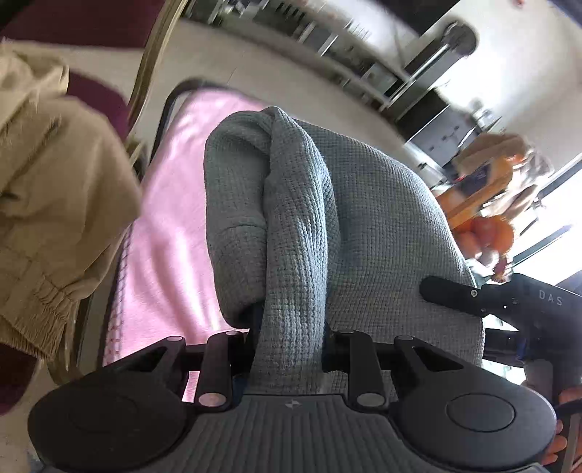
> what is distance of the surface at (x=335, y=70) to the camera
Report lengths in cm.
182.0 cm
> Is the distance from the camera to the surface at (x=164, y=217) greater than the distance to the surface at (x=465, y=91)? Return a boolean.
false
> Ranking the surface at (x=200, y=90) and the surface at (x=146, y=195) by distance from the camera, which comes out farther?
the surface at (x=200, y=90)
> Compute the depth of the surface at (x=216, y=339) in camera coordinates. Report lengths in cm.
9.2 cm
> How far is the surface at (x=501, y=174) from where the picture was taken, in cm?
40.5 cm
